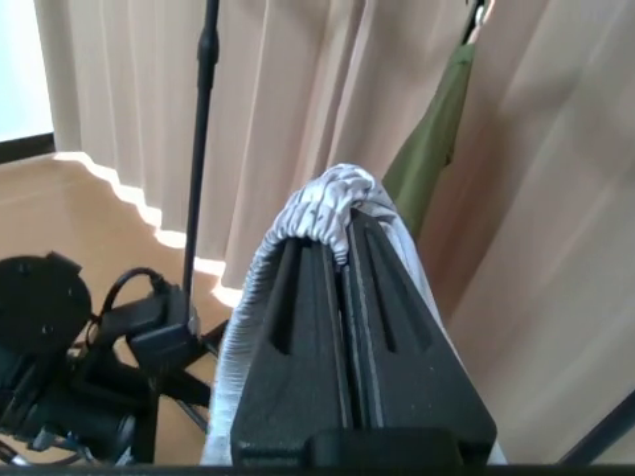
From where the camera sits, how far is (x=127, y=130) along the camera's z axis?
1.17 meters

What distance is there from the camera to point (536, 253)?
2.245 feet

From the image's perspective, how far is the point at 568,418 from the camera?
2.528ft

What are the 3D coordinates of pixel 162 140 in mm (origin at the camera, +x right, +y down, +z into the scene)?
(-391, -245, 1069)

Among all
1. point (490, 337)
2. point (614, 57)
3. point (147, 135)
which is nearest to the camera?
point (614, 57)

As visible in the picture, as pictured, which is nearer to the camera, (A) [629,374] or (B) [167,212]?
(A) [629,374]

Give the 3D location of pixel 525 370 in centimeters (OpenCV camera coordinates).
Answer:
(38.0, 24.3, 78.6)

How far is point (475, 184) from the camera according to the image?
27.42 inches

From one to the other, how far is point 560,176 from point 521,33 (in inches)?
8.01

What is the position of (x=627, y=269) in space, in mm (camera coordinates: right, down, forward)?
(445, 45, 620)

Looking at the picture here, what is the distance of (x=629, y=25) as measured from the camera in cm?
50.6

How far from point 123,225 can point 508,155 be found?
1.21 metres

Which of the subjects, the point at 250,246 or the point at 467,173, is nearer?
the point at 467,173

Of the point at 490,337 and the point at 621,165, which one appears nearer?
the point at 621,165

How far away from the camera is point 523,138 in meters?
0.62

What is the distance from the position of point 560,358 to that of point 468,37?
0.54 m

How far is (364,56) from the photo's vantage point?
2.279 feet

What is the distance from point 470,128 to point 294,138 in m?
0.34

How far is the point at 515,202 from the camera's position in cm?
67.1

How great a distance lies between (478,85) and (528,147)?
0.381 feet

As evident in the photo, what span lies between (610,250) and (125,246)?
1276 millimetres

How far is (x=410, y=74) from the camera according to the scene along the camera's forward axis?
2.223ft

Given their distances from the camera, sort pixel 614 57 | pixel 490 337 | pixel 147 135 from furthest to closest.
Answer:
pixel 147 135, pixel 490 337, pixel 614 57
